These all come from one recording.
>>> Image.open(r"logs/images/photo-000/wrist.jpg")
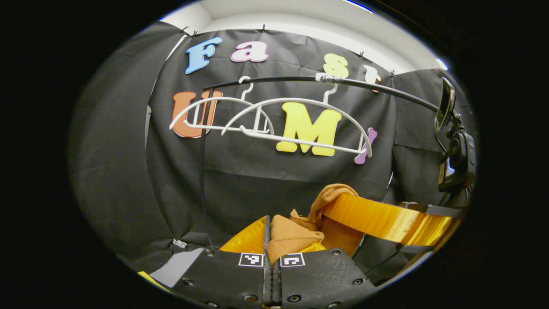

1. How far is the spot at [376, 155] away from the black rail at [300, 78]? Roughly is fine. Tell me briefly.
~31 inches
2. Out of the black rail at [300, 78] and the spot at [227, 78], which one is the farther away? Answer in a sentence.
The spot at [227, 78] sits farther back.
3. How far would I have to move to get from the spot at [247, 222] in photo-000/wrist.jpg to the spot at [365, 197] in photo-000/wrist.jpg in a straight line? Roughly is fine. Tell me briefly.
31 inches
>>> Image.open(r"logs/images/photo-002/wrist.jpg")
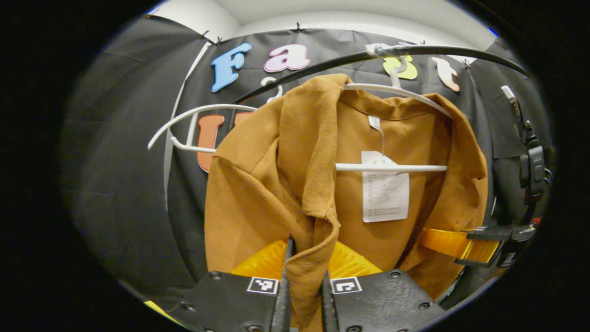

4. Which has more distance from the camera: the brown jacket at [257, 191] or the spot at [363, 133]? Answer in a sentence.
The spot at [363, 133] is deeper.
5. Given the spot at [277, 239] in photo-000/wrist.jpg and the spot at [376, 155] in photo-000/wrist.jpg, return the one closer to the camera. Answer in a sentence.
The spot at [277, 239] in photo-000/wrist.jpg is closer to the camera.
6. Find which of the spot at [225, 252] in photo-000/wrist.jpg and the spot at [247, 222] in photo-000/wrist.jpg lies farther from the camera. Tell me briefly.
Farther: the spot at [247, 222] in photo-000/wrist.jpg
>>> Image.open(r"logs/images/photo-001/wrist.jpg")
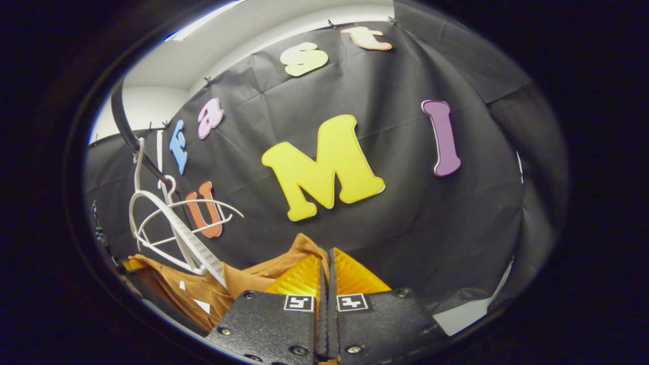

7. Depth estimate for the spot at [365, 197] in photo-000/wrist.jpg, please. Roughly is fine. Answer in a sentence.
Its depth is about 29 inches.
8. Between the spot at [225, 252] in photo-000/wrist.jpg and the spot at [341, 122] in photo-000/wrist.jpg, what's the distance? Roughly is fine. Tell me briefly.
Roughly 32 inches.
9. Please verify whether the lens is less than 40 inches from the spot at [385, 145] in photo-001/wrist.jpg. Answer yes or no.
yes
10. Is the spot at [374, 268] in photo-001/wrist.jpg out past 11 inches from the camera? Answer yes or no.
yes
